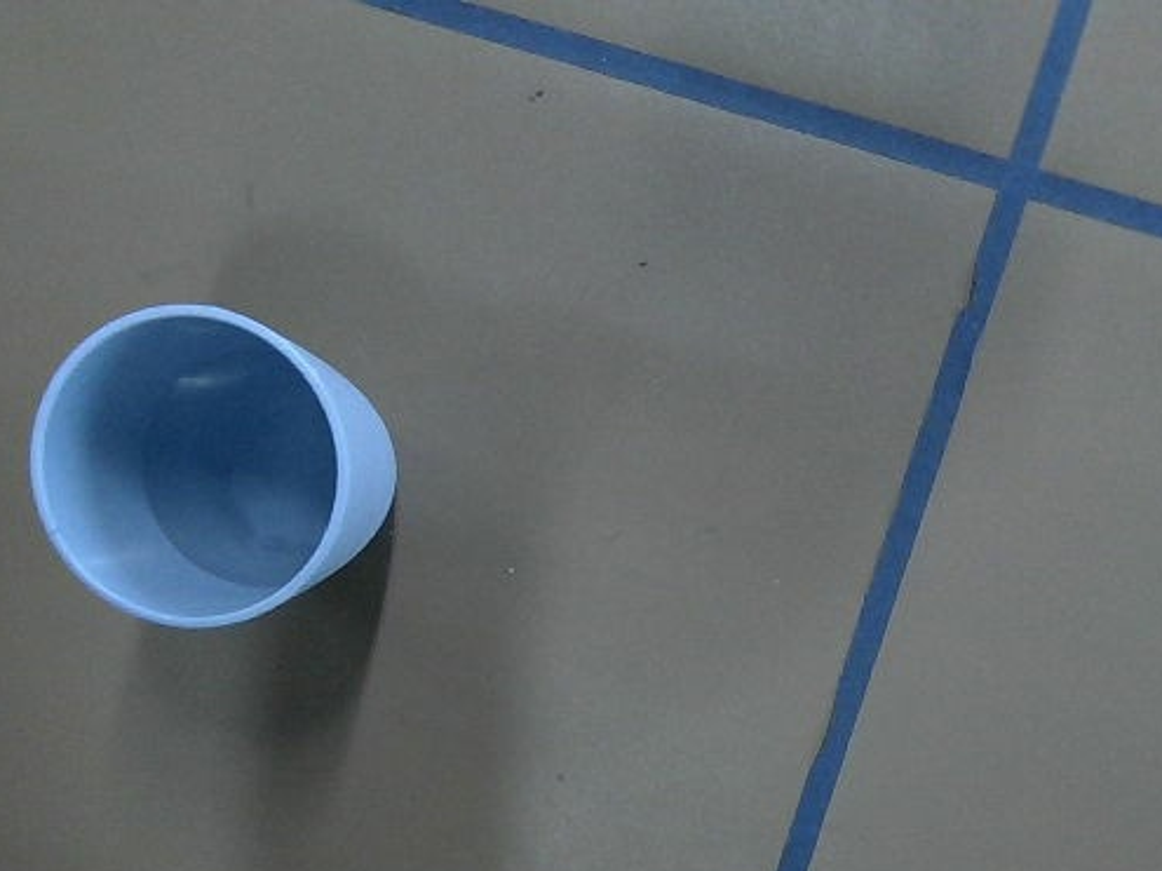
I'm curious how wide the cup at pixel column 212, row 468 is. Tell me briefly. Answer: Maybe 8.1 centimeters.
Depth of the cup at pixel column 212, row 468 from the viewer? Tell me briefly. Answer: Around 34.9 centimeters.
